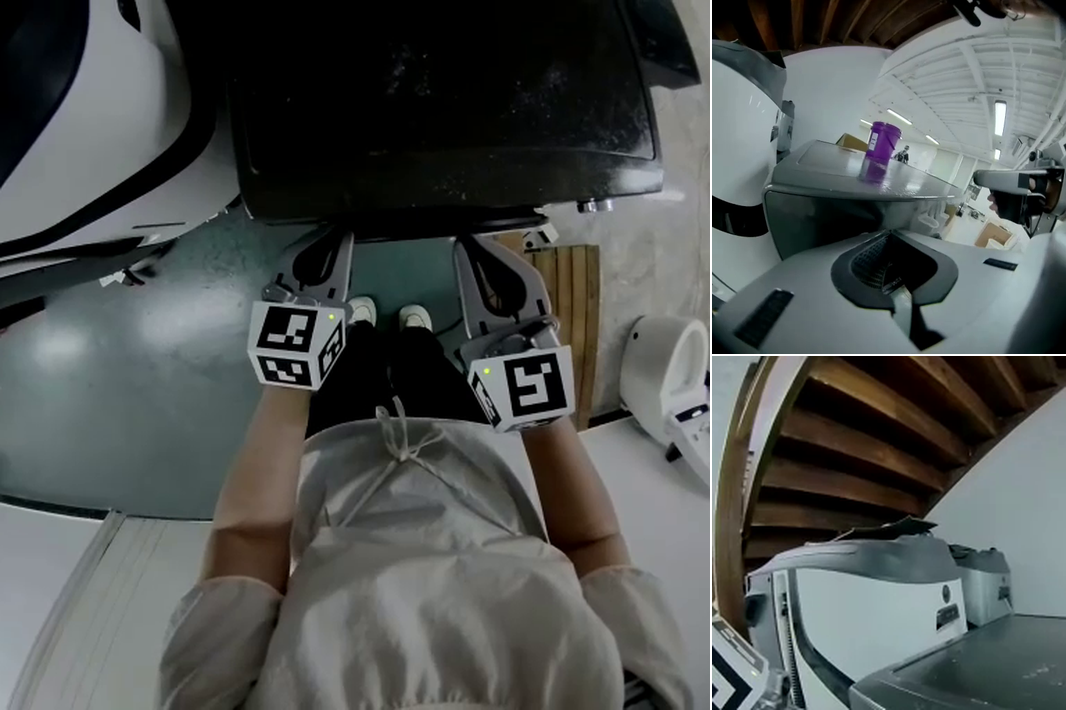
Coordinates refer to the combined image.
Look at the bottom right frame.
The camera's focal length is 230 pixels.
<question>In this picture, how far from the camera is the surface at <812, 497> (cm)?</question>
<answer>156.3 centimeters</answer>
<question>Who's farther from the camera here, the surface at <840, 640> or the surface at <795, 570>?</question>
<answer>the surface at <795, 570></answer>
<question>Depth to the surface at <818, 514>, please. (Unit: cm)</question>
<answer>169.5 centimeters</answer>
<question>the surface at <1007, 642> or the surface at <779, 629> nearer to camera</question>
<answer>the surface at <1007, 642></answer>
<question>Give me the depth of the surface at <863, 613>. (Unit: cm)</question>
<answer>51.4 centimeters</answer>
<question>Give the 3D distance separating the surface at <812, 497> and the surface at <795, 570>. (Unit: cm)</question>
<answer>102.1 centimeters</answer>
